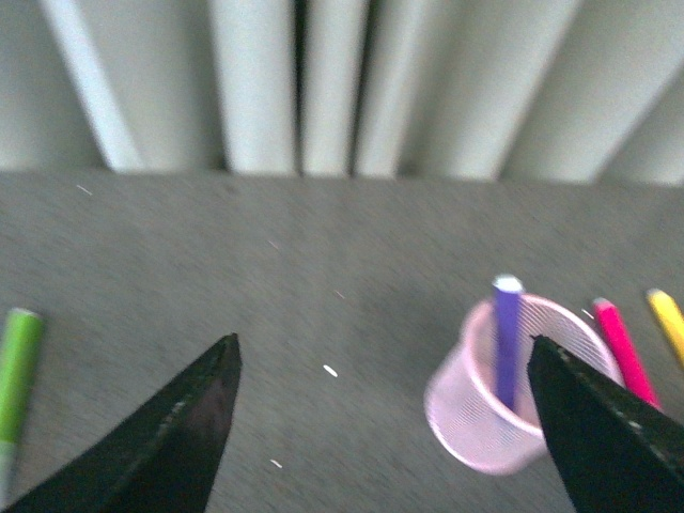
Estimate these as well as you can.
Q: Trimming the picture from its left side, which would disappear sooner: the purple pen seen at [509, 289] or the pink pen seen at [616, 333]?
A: the purple pen
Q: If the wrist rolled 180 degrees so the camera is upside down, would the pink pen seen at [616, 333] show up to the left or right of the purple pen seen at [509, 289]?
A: left
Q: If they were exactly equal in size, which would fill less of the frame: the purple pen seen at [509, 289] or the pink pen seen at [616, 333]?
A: the pink pen
